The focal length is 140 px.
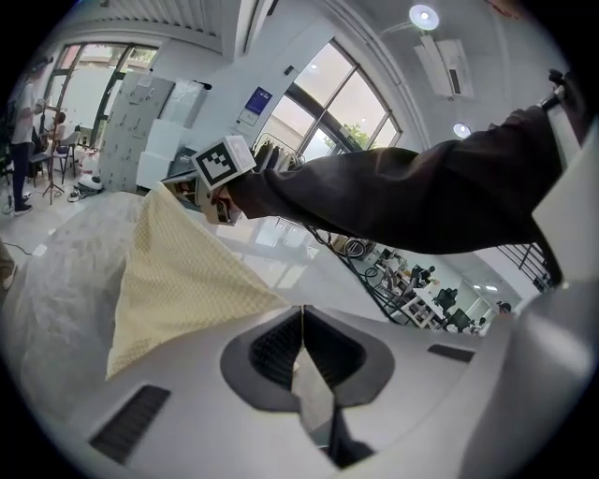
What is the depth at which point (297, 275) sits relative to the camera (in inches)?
20.63

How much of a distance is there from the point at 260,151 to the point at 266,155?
150mm

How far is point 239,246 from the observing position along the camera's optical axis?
1.570 feet

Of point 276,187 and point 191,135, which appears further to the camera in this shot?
point 191,135

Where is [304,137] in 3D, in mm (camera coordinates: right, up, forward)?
(96, 2222, 2696)

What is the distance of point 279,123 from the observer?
92.05 inches

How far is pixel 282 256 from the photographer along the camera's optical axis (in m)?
0.589

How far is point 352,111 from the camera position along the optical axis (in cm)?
266.0

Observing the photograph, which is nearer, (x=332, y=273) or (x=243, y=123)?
(x=332, y=273)

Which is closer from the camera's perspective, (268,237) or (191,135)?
(268,237)

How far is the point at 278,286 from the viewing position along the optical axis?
1.366ft

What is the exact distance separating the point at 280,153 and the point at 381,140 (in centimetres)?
341.2

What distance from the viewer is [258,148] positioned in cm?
227.1

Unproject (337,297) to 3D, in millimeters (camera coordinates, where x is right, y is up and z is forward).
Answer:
(151, -239, 541)

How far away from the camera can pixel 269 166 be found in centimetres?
231.5

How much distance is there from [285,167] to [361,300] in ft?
8.269

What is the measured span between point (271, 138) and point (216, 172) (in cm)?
276.0
